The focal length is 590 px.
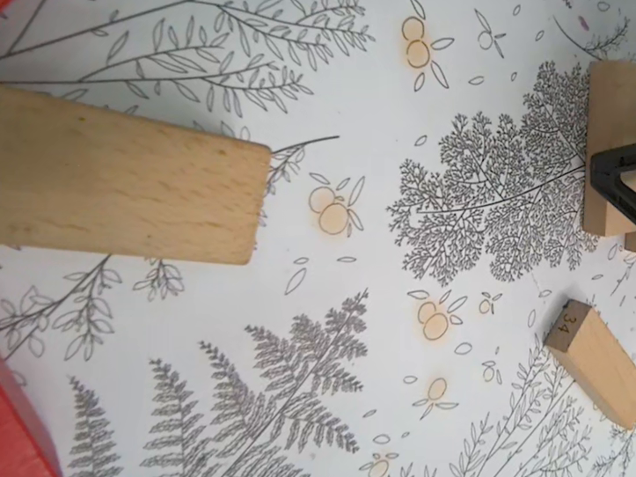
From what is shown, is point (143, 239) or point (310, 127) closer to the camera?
point (143, 239)

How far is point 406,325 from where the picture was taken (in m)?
0.223

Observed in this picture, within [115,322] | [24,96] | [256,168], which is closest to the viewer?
[24,96]

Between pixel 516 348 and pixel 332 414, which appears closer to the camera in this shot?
pixel 332 414

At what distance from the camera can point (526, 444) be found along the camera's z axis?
262 mm

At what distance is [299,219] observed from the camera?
199 mm

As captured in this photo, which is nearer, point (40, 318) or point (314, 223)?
point (40, 318)

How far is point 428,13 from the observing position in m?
0.204

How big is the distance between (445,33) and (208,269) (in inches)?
4.23

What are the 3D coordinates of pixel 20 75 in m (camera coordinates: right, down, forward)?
(-0.064, -0.036, 0.166)

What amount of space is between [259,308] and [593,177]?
0.146 metres

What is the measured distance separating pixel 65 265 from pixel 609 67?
20.5cm

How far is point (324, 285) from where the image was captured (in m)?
0.207

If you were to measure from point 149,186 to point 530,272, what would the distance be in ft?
0.521

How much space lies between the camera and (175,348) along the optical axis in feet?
0.629

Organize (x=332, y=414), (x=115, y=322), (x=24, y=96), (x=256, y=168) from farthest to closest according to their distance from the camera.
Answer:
(x=332, y=414), (x=115, y=322), (x=256, y=168), (x=24, y=96)

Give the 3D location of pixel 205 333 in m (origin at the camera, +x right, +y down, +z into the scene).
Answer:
(-0.029, 0.025, 0.194)

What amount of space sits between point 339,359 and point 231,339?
37 millimetres

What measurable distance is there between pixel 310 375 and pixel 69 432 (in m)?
0.064

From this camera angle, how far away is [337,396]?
0.708ft

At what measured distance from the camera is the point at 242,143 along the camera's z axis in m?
0.159

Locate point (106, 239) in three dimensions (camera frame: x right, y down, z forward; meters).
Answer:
(-0.042, 0.000, 0.151)

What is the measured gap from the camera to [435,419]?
0.236 meters
